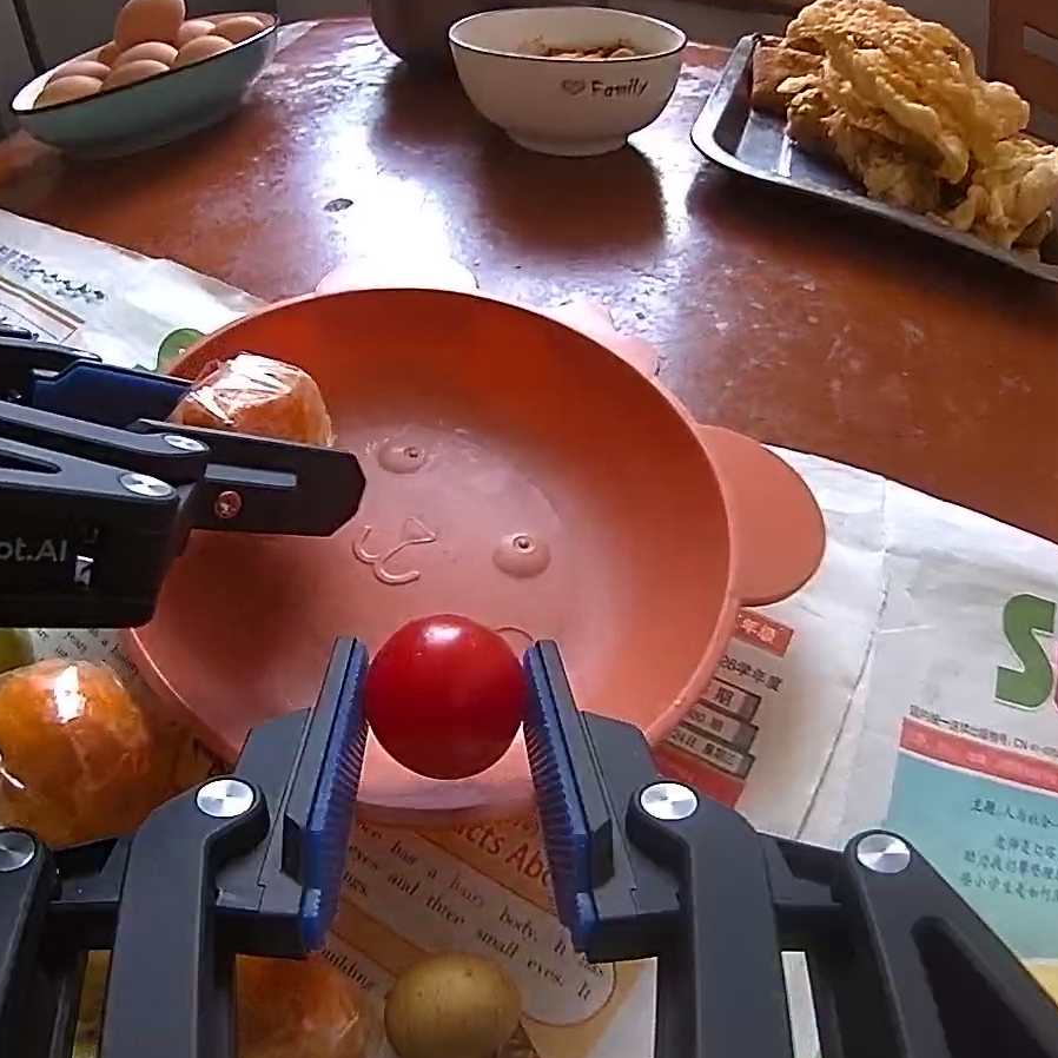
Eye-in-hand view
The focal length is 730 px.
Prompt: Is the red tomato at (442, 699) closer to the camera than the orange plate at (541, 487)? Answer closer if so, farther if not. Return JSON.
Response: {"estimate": "closer"}

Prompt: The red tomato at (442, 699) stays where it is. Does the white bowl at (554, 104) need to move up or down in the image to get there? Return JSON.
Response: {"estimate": "down"}

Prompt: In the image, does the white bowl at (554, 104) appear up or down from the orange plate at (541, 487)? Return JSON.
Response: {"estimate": "up"}

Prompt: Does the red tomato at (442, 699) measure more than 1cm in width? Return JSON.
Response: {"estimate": true}

